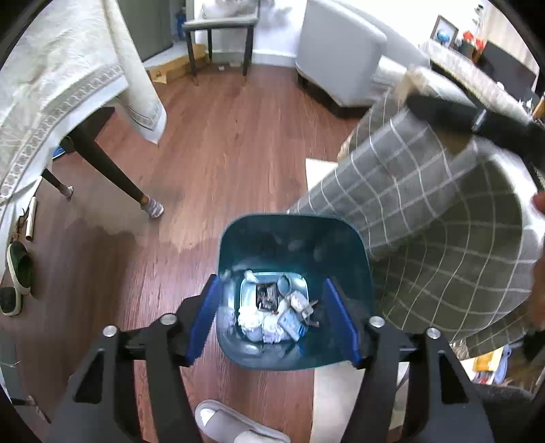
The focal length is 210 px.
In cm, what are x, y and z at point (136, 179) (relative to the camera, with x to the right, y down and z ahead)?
(-50.8, -17.7, 66.2)

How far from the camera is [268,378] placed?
16.90 inches

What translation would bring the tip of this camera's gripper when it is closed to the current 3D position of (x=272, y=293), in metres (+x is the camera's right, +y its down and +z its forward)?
(0.005, 0.134, 0.373)

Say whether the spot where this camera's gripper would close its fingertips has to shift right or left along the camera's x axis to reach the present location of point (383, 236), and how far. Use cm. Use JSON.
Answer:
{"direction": "right", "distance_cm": 15.7}

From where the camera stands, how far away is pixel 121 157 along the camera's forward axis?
2.326 feet

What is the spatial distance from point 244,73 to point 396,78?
2.808 ft

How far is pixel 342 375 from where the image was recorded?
44.1cm

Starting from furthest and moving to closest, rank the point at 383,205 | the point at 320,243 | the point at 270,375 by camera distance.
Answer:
the point at 270,375, the point at 320,243, the point at 383,205

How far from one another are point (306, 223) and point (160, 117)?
34.6cm

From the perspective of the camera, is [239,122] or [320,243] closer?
[320,243]

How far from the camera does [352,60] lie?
2.140 feet

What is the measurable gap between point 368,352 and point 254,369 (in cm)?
20.7

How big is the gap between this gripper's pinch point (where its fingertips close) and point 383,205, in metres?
0.210

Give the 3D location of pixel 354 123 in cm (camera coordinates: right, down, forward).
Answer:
(45.0, -54.6, 96.4)

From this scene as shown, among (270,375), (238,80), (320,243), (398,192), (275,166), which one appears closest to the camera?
(398,192)

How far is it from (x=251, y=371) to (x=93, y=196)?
2.767ft

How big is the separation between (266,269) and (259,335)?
0.174m

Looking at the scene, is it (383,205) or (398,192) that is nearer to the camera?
(398,192)

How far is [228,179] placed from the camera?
69.7cm

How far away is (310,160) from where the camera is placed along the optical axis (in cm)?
78.2

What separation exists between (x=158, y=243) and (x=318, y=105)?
1035 mm

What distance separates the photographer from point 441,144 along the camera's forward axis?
0.152m

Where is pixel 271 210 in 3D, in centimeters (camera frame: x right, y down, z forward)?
(0.3, -4.8, 65.9)

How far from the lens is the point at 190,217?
0.616 m

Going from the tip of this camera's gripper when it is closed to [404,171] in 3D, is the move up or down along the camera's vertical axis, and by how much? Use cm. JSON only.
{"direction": "up", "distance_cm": 10.2}

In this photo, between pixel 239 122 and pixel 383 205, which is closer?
pixel 383 205

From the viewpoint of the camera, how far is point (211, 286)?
0.108 metres
